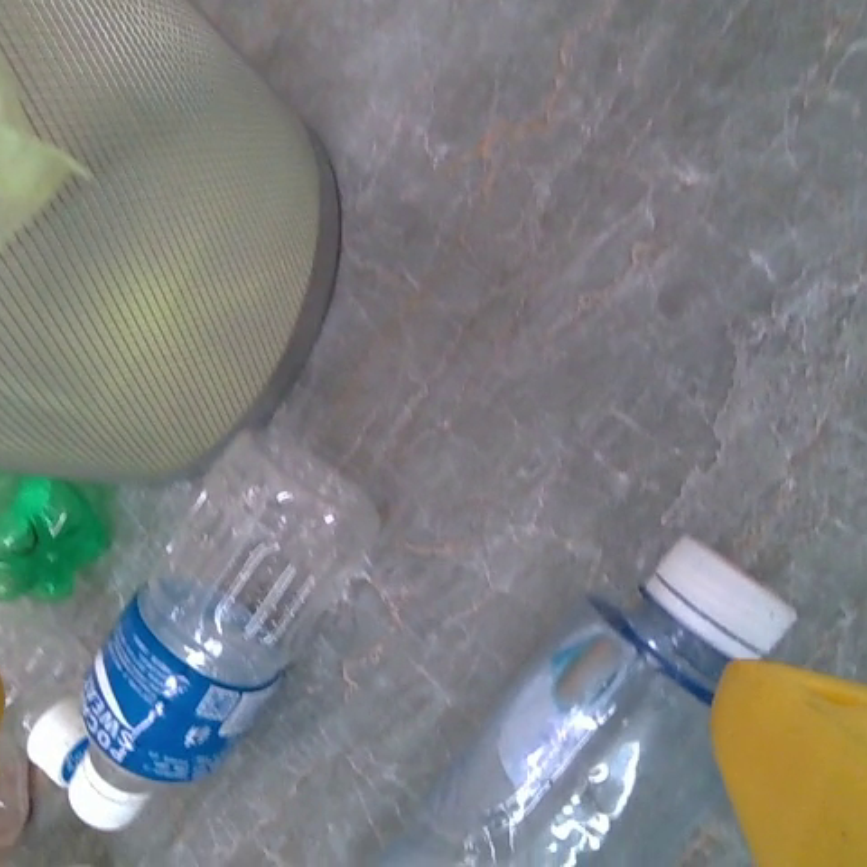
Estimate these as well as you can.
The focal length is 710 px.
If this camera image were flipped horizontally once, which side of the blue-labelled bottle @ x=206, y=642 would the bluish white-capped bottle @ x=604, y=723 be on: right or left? left
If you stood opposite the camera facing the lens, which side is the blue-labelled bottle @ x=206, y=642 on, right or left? right
